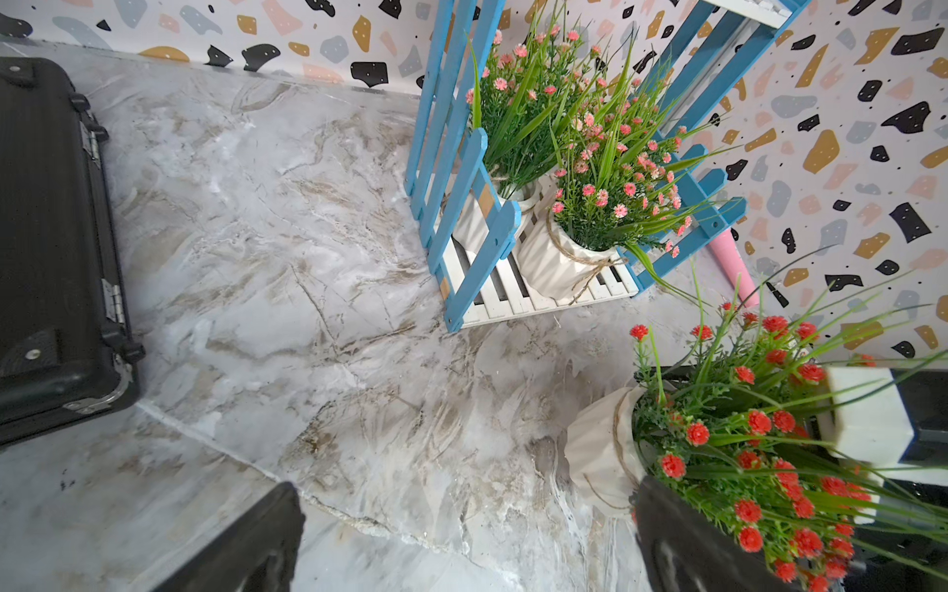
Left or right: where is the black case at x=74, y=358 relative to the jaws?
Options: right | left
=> left
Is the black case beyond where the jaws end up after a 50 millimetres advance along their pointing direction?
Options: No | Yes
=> Yes
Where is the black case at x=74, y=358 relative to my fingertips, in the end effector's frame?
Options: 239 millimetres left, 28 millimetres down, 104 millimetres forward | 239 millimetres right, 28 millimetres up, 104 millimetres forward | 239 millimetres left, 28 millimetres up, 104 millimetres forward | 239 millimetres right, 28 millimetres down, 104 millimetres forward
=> 239 millimetres left, 28 millimetres down, 104 millimetres forward
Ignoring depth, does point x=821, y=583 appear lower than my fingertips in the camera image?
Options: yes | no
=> yes
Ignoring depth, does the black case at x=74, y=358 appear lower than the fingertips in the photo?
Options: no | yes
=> no
